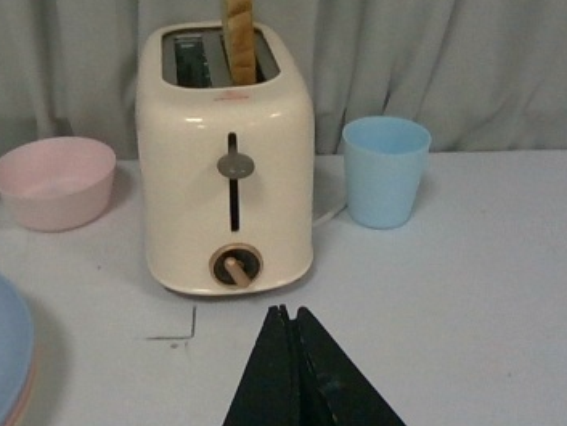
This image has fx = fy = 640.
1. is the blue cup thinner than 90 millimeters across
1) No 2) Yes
2) Yes
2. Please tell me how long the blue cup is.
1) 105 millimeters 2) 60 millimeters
1) 105 millimeters
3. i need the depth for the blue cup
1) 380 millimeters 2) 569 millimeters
2) 569 millimeters
